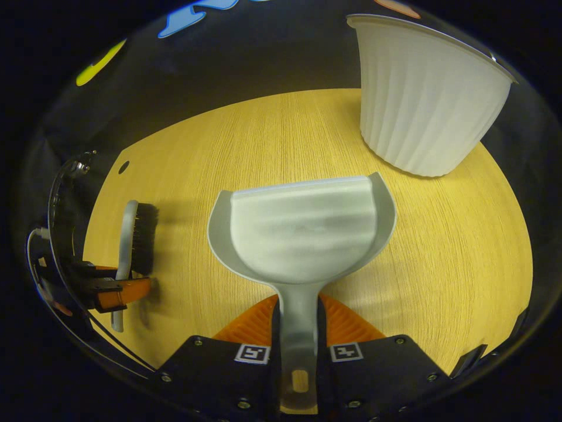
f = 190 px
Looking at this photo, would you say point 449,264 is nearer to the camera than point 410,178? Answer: Yes
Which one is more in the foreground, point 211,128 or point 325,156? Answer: Point 325,156
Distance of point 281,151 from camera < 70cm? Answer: Yes
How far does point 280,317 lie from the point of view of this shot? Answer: 10.0cm
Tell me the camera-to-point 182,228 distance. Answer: 24.3cm
